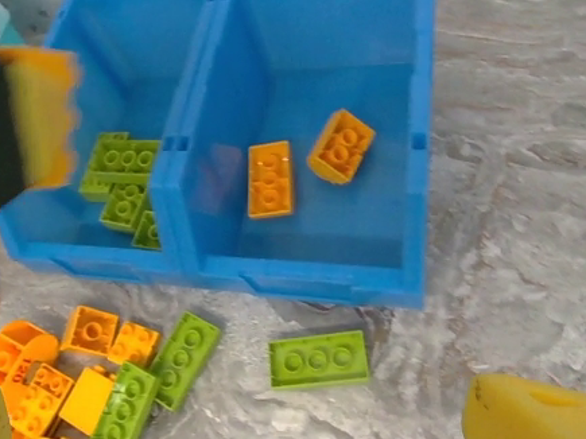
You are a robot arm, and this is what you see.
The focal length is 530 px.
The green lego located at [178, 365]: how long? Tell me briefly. About 6.4cm.
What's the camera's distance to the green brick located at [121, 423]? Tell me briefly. Depth: 36.1cm.
